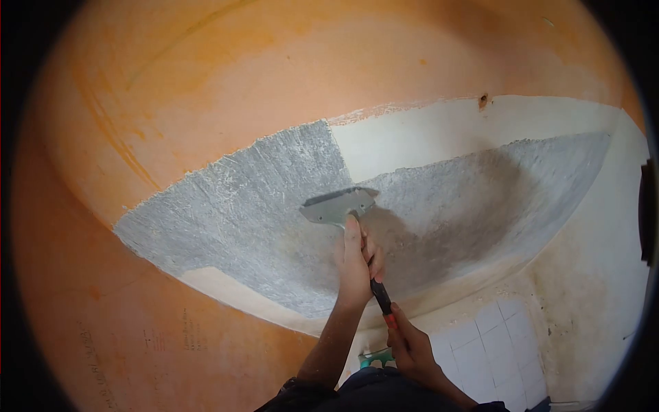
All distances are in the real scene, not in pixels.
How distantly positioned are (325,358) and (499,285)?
2260 millimetres

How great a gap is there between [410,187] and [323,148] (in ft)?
0.522

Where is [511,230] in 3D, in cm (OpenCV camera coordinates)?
(65.8, 6.7, 57.3)

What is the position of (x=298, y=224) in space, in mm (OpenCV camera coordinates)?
(-58, 19, 347)

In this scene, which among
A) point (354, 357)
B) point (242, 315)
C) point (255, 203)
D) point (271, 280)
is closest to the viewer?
point (255, 203)

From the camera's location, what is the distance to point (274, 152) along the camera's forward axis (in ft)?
0.780

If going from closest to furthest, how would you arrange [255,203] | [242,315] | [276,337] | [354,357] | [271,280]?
[255,203] < [271,280] < [242,315] < [276,337] < [354,357]

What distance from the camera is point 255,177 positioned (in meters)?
0.259

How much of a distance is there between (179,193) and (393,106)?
0.309 m

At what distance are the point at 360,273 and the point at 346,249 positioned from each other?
0.038m

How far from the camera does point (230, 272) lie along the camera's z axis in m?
0.445

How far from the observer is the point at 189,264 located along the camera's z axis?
0.397m

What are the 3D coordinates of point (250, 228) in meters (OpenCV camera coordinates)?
(-0.138, 0.027, 0.336)

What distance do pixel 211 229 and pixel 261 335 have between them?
672 mm

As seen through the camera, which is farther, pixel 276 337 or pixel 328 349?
pixel 276 337

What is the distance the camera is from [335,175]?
28.1 centimetres

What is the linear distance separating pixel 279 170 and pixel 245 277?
341 mm

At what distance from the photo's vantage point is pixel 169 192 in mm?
240

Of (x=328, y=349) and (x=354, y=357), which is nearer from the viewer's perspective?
(x=328, y=349)

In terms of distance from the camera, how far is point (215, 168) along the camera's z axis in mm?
234

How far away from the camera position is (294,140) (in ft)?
0.754

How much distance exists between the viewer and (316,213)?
301 millimetres
